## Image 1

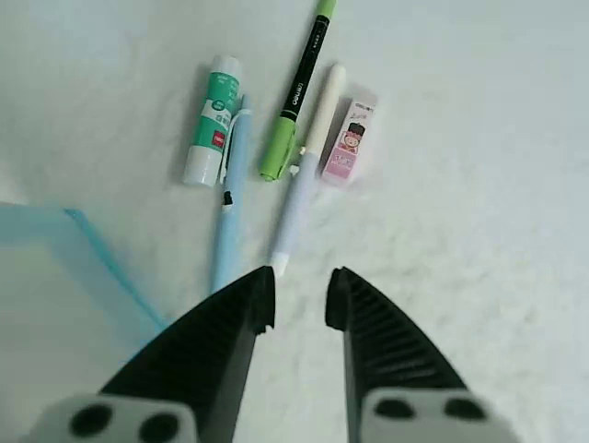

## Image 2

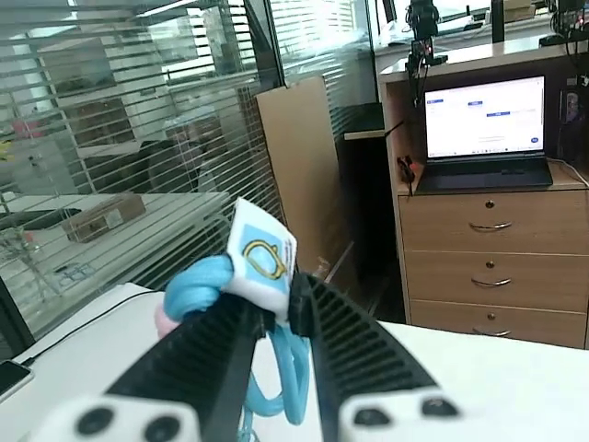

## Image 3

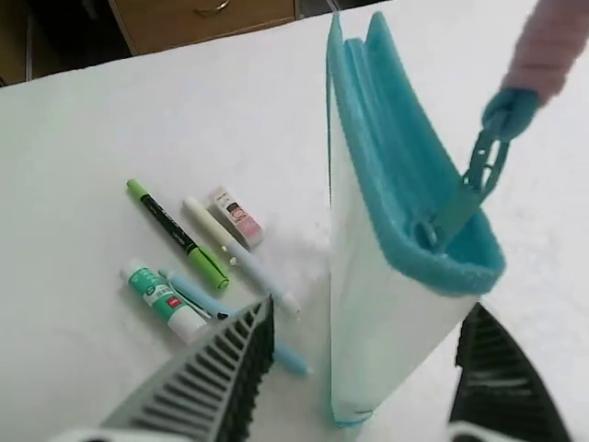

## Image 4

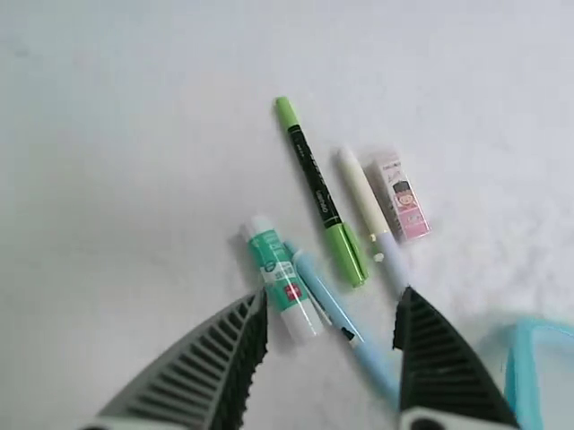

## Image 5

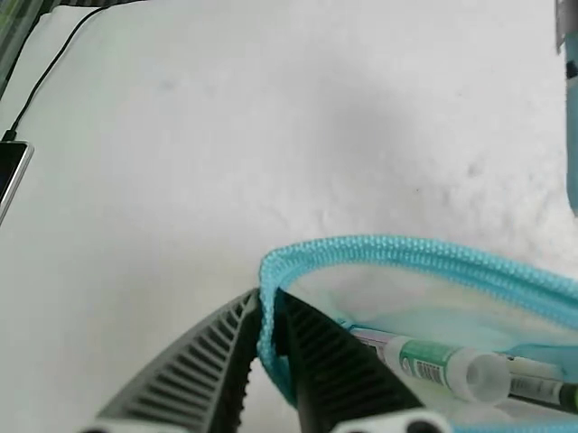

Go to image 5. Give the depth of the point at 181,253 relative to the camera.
297 mm
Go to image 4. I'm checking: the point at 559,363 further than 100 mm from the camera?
Yes
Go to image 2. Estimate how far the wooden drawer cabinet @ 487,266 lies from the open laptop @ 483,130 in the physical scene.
438 mm
